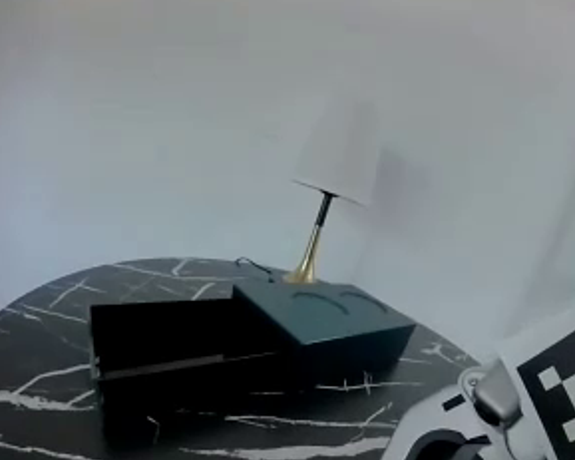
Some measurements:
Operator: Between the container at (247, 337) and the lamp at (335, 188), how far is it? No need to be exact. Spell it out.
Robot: three hundred eight millimetres
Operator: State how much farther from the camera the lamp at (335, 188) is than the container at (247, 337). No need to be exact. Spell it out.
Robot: one hundred eighty-three millimetres
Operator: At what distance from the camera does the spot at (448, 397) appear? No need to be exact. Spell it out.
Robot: one hundred fifty-one millimetres
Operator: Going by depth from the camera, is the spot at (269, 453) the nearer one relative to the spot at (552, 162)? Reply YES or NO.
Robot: YES
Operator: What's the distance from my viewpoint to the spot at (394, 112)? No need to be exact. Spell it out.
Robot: seven hundred twenty-eight millimetres
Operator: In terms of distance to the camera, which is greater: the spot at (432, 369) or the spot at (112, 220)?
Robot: the spot at (112, 220)
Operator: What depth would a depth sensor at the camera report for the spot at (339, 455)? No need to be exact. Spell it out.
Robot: two hundred twenty millimetres
